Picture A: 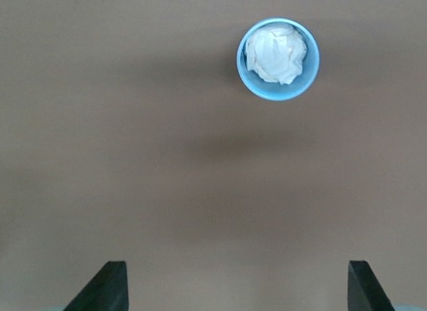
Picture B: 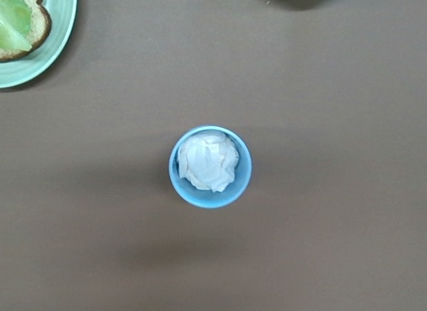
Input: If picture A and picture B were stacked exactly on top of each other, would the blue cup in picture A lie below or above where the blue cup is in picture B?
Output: above
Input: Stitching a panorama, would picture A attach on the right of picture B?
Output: no
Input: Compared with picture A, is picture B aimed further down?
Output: no
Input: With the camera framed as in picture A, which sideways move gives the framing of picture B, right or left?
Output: right
